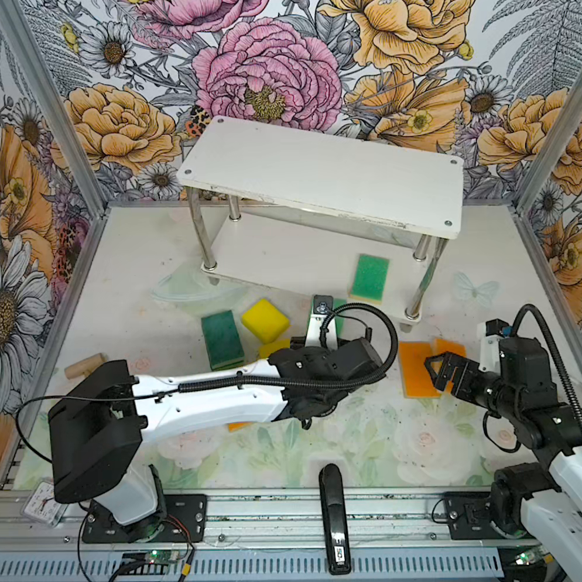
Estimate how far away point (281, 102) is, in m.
1.05
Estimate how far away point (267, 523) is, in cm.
75.9
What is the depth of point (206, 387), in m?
0.49
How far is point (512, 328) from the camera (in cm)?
72.9
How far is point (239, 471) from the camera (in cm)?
80.5
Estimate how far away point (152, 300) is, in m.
1.05
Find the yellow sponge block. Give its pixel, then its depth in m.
(269, 324), 0.992 m
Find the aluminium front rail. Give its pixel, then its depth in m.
(127, 538), 0.663 m
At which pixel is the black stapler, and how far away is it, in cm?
(331, 478), 76.4 cm
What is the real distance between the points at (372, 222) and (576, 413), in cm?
38.0
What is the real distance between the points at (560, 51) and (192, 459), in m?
1.13
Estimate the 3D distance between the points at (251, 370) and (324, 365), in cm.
11.8
